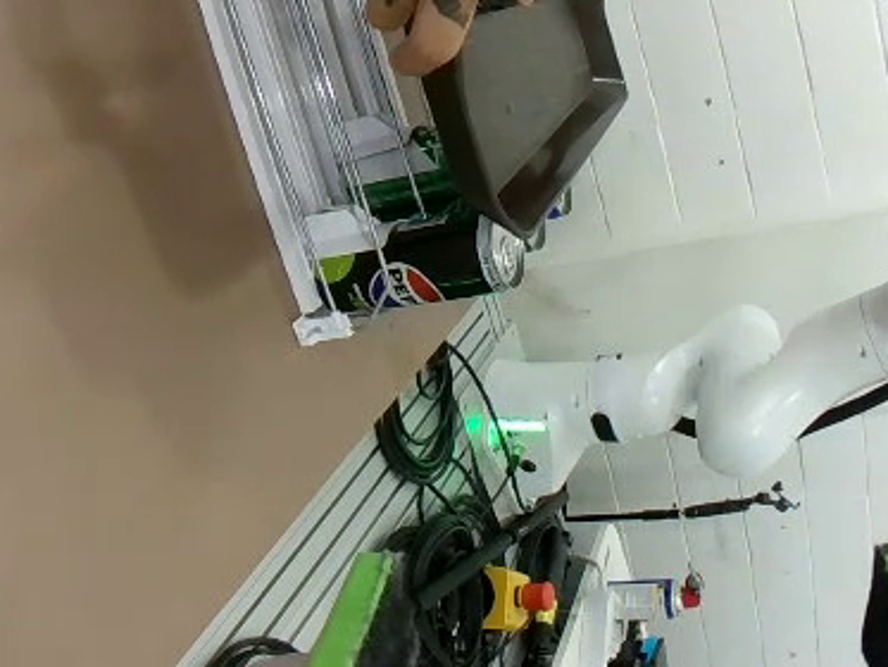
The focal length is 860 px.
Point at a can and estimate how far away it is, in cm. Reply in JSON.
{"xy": [458, 256], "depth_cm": 52.8}
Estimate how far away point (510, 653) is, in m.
1.10
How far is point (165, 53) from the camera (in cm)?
47.4
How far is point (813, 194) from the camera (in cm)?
193.5
